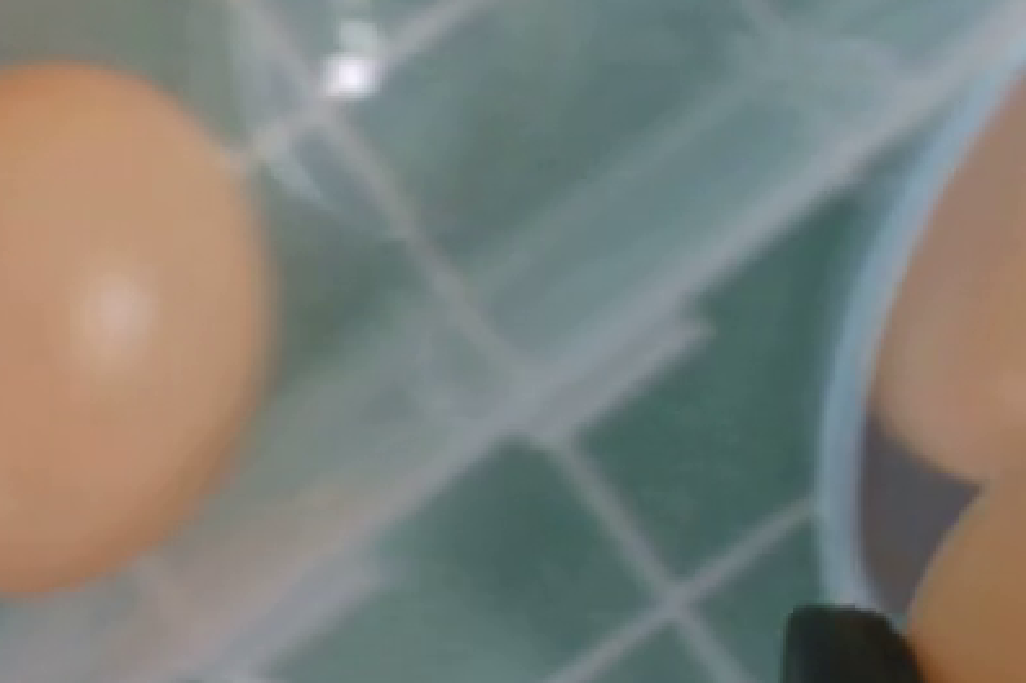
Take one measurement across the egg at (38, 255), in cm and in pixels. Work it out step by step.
Real span ≈ 4.9 cm
Edges: (38, 68), (38, 591)
Span in pixels = 591 - 68 = 523 px
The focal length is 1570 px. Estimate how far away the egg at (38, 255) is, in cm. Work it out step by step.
Depth = focal length * real span / span in pixels = 1570 * 4.9 / 523 = 14.7 cm
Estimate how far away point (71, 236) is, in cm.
14.1
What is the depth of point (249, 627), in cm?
18.8
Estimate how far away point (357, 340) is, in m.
0.181
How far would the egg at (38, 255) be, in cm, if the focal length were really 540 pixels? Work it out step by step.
Depth = focal length * real span / span in pixels = 540 * 4.9 / 523 = 5.1 cm
